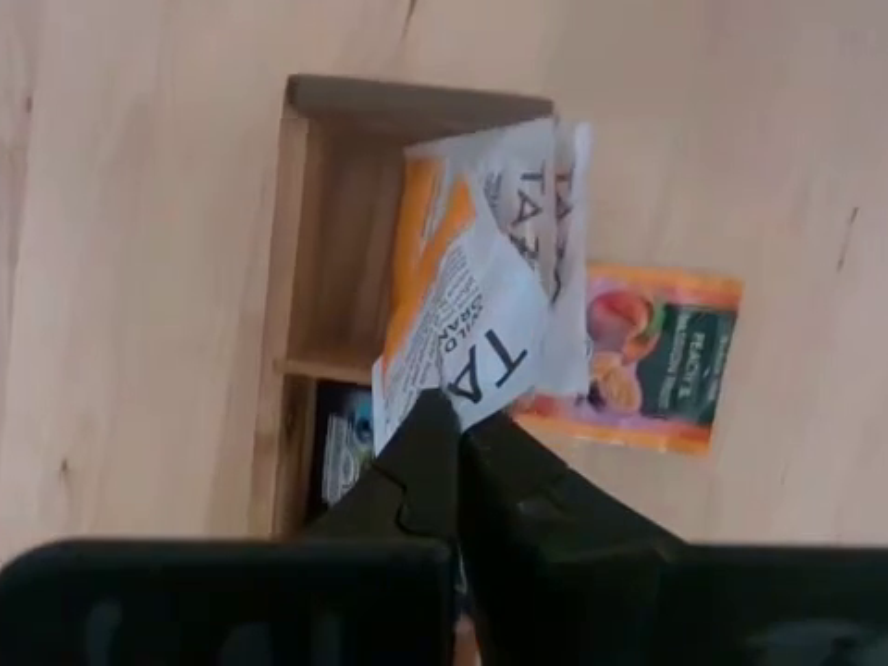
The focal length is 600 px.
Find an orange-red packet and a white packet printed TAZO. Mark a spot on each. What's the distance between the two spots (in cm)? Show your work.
Orange-red packet: pixel (665, 311), depth ≈ 21.3 cm
White packet printed TAZO: pixel (504, 178), depth ≈ 14.8 cm
Gap in the image plane ≈ 7.7 cm
Depth gap = 21.3 - 14.8 = 6.5 cm
Total distance = √(gap in the image plane² + depth gap²) = √(7.7² + 6.5²) = 10.1 cm
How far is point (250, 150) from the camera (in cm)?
22.2
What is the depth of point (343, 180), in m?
0.209
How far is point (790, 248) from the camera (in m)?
0.208
